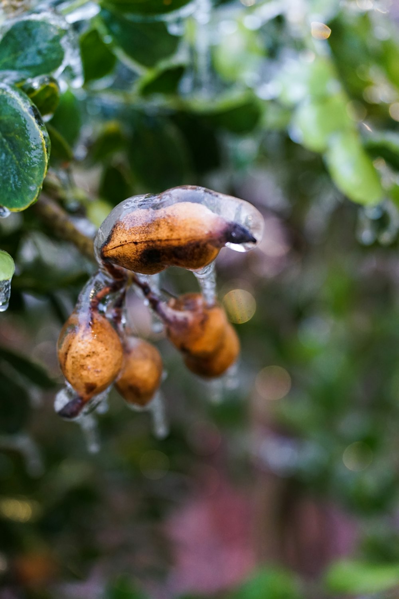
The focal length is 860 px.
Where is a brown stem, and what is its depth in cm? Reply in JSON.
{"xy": [63, 225], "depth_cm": 20.2}
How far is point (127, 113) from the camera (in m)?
0.268
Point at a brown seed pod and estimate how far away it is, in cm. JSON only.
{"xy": [170, 238], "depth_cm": 16.2}
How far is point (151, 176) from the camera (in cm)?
26.1
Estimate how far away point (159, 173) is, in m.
0.260
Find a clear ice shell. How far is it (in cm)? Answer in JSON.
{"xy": [191, 196], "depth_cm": 16.2}
